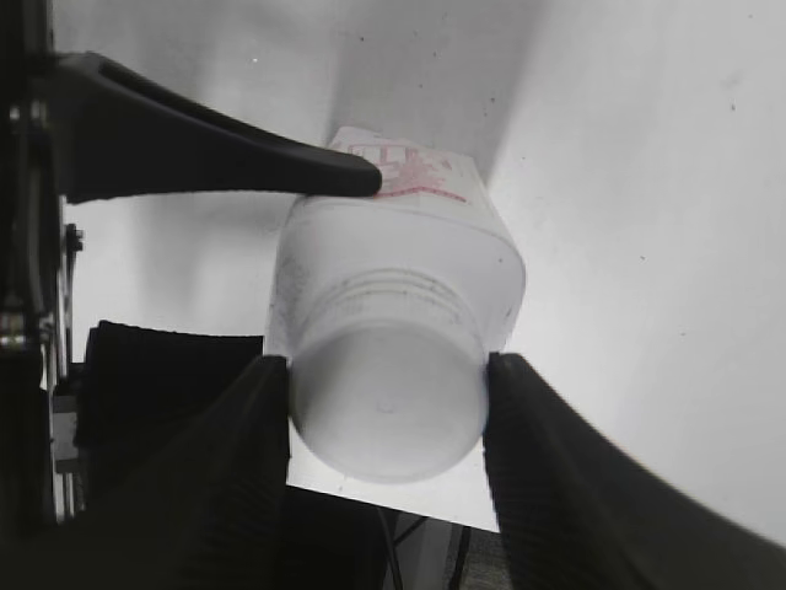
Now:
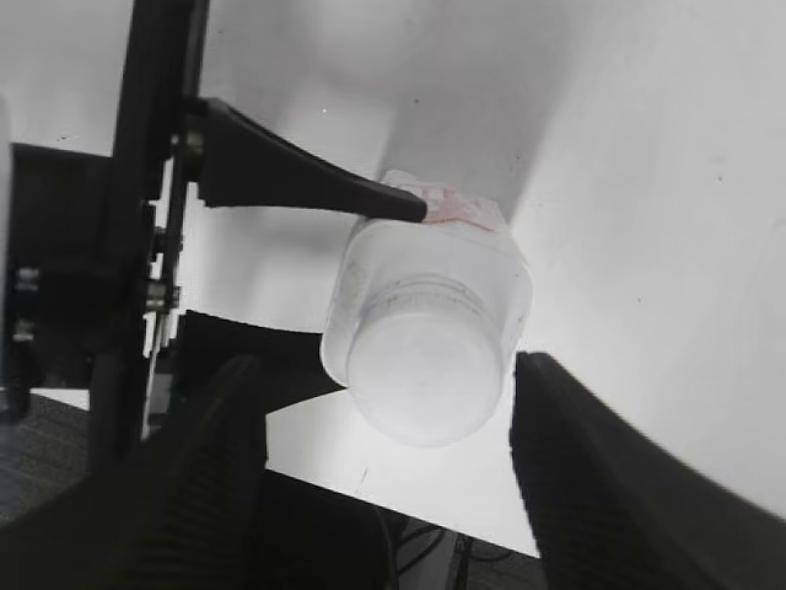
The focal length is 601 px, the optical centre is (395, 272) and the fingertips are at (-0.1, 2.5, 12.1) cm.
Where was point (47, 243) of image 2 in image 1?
out of view
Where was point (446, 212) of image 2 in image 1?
[407, 179]
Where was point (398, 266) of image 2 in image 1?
[346, 259]
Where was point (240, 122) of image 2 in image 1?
[109, 84]
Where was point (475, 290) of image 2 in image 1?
[448, 283]
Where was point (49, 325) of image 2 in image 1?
out of view
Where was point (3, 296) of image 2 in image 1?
out of view
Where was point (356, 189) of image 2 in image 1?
[286, 161]
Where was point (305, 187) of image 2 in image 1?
[215, 164]
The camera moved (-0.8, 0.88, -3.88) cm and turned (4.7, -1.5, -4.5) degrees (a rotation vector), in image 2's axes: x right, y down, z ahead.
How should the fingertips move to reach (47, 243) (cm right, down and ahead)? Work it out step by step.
Same point in image 1: out of view, so can't triangulate
Depth ~ 13.8 cm
Right of the camera = (x - centre x) * depth / focal length = (47 - 395) * 13.8 / 601 = -8.0 cm
Down from the camera = (y - centre y) * depth / focal length = (243 - 272) * 13.8 / 601 = -0.7 cm
From the fingertips = (right, down, depth) - fingertips = (-8.0, -0.7, 13.8) - (-0.1, 2.5, 12.1) = (-7.9, -3.2, 1.7) cm
Would the fingertips close on that exact spot? no
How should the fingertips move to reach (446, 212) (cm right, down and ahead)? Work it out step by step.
Same point in image 1: (407, 179)
Lens distortion: small
With the camera's turn undone = (407, 179) rotated by (-4.7, 1.5, 4.5) degrees = (428, 231)
Parallax in y = 231 - 212 = 19 px
Pixels from centre = 231 - 272 = -41 px
Depth = (focal length * move down - pixels from centre * move ahead) / parallax = (601 * 0.88 - (-41) * (-3.88)) / 19 = (528.88 - 159.08) / 19 = 369.8 / 19 = 19.5 cm
Right of the camera = (x - centre x) * depth / focal length = (446 - 395) * 19.5 / 601 = 1.7 cm
Down from the camera = (y - centre y) * depth / focal length = (212 - 272) * 19.5 / 601 = -1.9 cm
From the fingertips = (right, down, depth) - fingertips = (1.7, -1.9, 19.5) - (-0.1, 2.5, 12.1) = (1.8, -4.4, 7.4) cm
Would the fingertips close on that exact spot? no
